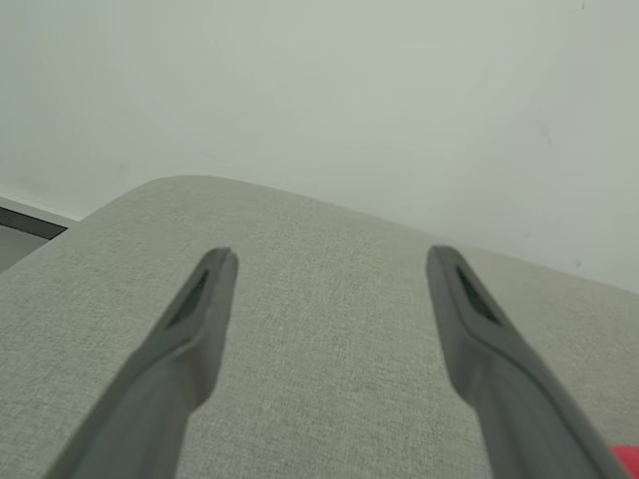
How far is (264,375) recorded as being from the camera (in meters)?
0.257

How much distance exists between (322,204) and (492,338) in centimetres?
37.1

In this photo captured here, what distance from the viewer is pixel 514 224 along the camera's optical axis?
61.6 cm

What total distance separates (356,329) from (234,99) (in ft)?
1.378

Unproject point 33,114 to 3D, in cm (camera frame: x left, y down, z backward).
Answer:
(41.8, -18.2, -66.7)

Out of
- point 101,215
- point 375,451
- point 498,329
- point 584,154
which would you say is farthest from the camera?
point 584,154

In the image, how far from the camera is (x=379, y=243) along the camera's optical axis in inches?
15.45

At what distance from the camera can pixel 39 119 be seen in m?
0.670

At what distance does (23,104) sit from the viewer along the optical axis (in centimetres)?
66.1

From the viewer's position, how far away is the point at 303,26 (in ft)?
1.812

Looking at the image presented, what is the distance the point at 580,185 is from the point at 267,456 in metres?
0.515

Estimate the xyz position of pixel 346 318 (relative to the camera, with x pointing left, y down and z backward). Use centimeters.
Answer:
(-1.6, 4.9, -30.3)

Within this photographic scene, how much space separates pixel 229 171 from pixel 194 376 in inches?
23.94

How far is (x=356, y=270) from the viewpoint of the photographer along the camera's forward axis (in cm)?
35.2

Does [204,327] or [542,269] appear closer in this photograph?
[204,327]

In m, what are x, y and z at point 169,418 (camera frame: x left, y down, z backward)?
(0.022, 0.026, -0.071)

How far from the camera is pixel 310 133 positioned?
2.021ft

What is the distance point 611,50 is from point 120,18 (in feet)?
1.927

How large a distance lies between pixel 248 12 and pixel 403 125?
236mm

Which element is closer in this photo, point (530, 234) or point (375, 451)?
point (375, 451)

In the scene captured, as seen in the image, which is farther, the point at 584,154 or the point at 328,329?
the point at 584,154

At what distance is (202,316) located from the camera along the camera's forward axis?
0.082 metres

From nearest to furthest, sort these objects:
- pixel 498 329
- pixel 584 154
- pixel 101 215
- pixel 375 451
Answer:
1. pixel 498 329
2. pixel 375 451
3. pixel 101 215
4. pixel 584 154
